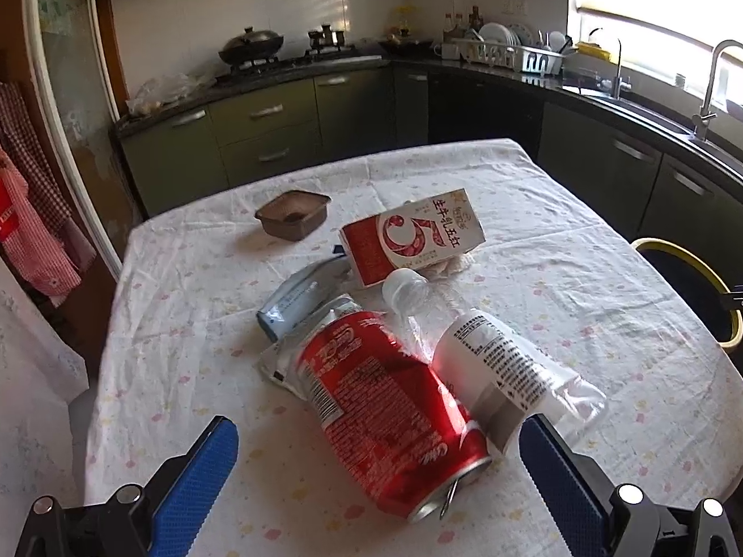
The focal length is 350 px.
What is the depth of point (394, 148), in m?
1.61
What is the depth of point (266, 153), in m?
1.36
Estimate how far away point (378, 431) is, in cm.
16.2
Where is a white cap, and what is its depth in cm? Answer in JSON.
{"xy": [404, 290], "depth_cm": 25.4}
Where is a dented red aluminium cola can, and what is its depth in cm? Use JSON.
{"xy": [394, 426], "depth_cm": 15.8}
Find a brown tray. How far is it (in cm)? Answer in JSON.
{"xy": [291, 216], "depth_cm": 36.7}
